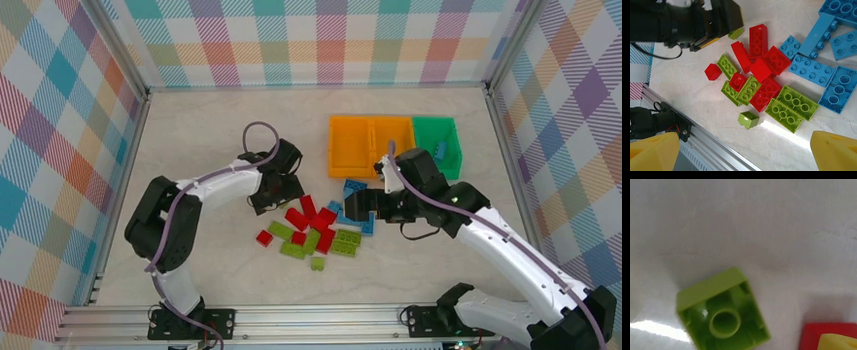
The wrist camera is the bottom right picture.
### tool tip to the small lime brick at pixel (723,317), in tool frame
Right: 0.1 centimetres / up: 0.4 centimetres / forward: 1.3 centimetres.

